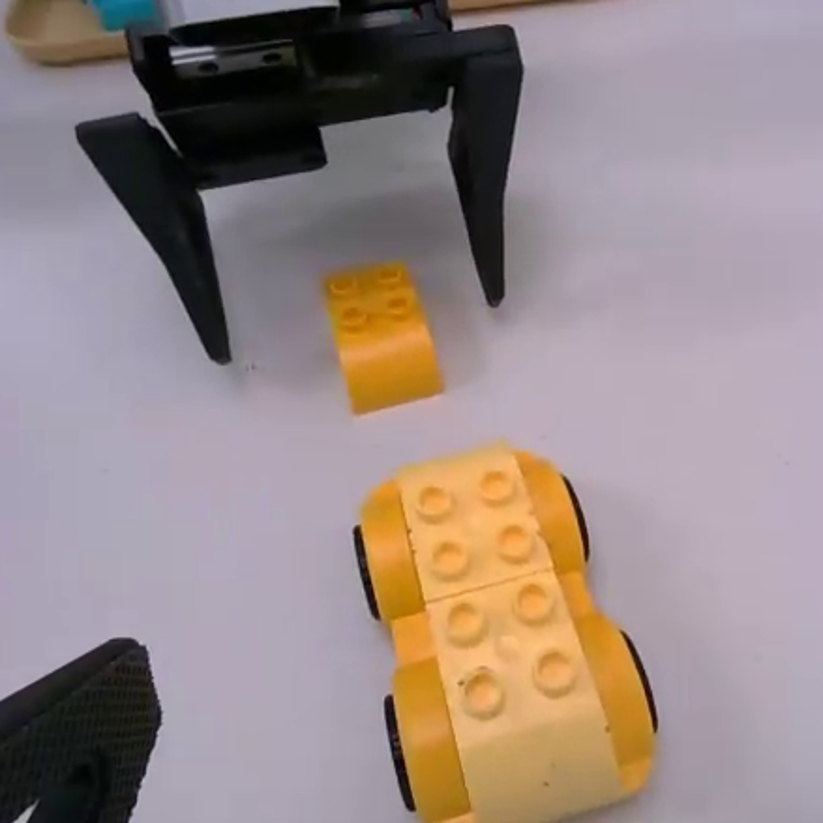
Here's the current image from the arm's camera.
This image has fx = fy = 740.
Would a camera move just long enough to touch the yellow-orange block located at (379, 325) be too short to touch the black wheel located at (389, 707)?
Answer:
no
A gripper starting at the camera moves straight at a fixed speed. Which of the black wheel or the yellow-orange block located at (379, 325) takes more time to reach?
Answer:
the yellow-orange block
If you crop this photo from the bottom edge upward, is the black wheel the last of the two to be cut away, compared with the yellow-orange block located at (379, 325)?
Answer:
no
